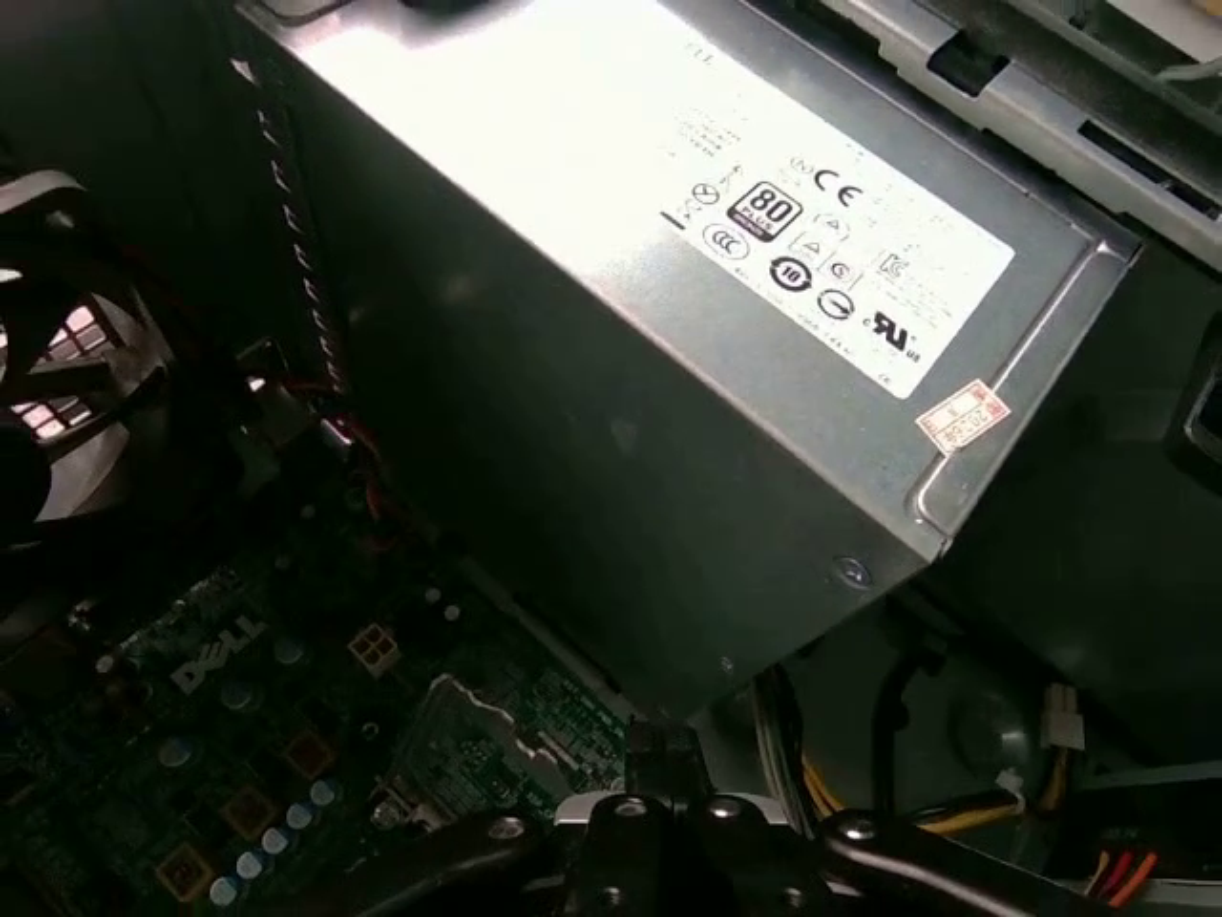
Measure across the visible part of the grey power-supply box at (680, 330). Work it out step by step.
True span ≈ 13.5 cm
Edges: (253, 42), (962, 520)
Span in the image = √((962 − 253)² + (520 − 42)²) = 855 px
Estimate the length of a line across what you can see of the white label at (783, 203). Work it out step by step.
True span ≈ 5.7 cm
Edges: (677, 129), (961, 328)
Span in the image = √((961 − 677)² + (328 − 129)²) = 347 px
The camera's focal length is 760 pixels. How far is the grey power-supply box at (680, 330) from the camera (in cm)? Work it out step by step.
Distance = focal length × true span ÷ span in the image = 760 × 13.5 ÷ 855 = 12.0 cm
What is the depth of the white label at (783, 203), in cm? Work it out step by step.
Distance = focal length × true span ÷ span in the image = 760 × 5.7 ÷ 347 = 12.5 cm
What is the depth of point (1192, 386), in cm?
12.3
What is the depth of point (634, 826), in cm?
11.1
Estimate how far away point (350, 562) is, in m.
0.227
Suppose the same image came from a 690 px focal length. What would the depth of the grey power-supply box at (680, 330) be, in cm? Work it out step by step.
Distance = focal length × true span ÷ span in the image = 690 × 13.5 ÷ 855 = 10.9 cm
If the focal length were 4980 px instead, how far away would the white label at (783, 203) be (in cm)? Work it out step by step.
Distance = focal length × true span ÷ span in the image = 4980 × 5.7 ÷ 347 = 81.8 cm
